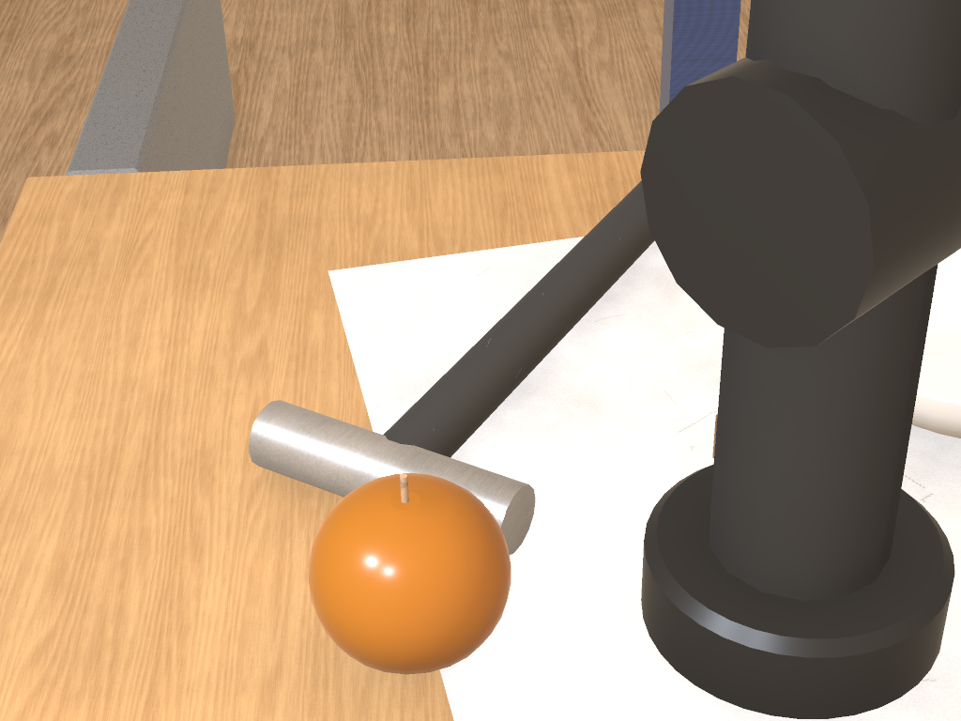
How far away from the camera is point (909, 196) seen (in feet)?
1.310

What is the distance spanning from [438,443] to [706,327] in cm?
15.7

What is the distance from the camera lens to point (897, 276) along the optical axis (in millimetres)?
411

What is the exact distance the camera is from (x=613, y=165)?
2.681 ft

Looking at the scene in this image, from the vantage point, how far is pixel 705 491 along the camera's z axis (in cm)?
54.1

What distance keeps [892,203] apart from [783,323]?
48 mm

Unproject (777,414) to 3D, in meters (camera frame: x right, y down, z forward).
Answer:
(0.087, 0.016, 0.460)

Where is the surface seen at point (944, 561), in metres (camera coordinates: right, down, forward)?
(0.150, 0.065, 0.509)

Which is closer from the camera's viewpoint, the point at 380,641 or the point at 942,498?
the point at 380,641

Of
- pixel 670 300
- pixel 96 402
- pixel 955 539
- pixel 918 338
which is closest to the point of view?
pixel 918 338

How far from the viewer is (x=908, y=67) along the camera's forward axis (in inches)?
15.50

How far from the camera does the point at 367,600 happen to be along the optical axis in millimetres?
486

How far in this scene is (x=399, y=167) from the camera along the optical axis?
82.1 cm

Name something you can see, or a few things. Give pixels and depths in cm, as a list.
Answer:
- hammer [462,389]: 61.3 cm

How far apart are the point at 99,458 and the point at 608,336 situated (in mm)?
221

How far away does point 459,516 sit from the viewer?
498 mm

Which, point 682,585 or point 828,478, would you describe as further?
point 682,585

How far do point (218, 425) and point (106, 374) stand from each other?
0.065m
